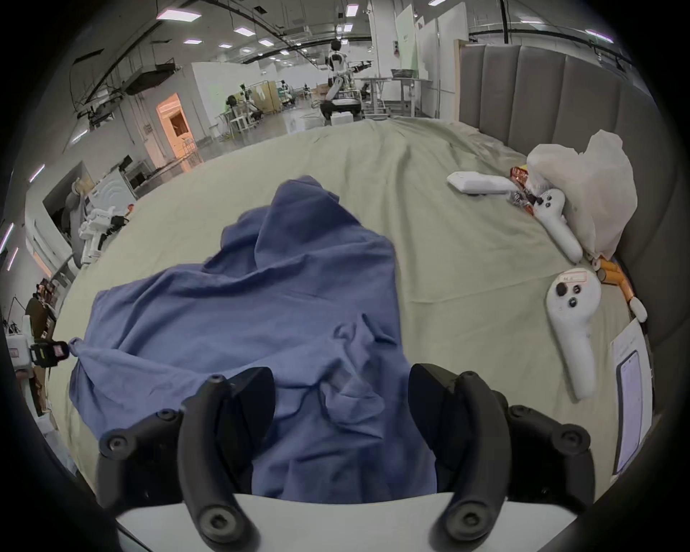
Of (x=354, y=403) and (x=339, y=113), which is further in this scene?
(x=339, y=113)

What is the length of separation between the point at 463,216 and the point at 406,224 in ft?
0.273

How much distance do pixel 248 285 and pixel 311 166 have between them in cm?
29.9

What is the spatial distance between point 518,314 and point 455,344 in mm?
79

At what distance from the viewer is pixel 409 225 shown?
23.3 centimetres

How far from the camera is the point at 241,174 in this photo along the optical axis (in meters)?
0.434

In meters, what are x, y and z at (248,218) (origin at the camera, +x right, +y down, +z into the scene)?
(-0.122, -0.073, 0.233)

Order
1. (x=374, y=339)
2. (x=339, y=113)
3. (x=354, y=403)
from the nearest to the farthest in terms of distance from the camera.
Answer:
1. (x=354, y=403)
2. (x=374, y=339)
3. (x=339, y=113)

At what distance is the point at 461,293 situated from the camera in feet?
0.563

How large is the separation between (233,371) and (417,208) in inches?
10.89

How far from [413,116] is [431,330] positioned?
369.7cm

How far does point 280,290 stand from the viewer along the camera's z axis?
192 mm

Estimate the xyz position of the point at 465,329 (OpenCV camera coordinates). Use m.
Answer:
(0.103, 0.045, 0.151)

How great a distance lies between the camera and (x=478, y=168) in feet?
1.005

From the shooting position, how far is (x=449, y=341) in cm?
14.8

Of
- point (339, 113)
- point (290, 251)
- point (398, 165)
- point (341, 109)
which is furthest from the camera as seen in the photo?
point (341, 109)

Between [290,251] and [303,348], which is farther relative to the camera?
[290,251]

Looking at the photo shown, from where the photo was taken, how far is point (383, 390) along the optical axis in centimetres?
12.8

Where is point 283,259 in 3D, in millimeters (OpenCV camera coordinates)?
(-65, -18, 207)

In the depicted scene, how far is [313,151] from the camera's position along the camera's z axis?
44.3cm

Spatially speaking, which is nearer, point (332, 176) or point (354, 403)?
point (354, 403)

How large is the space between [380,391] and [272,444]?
9.1 centimetres

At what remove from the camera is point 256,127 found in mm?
3980
